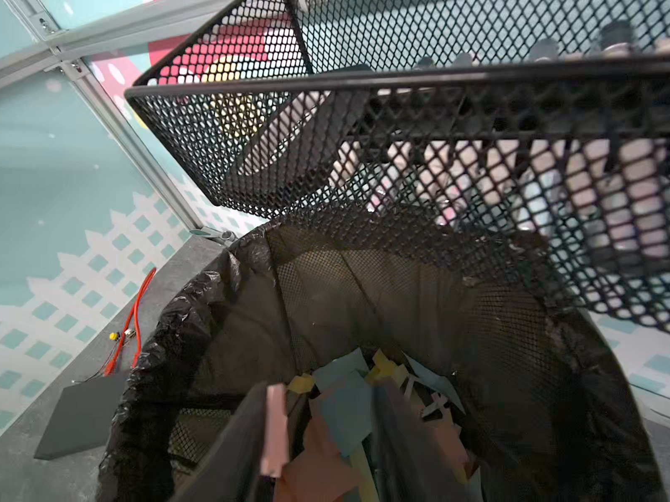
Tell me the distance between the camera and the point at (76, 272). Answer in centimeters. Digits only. 57
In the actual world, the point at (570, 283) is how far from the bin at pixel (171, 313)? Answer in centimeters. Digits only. 23
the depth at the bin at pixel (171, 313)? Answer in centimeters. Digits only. 21
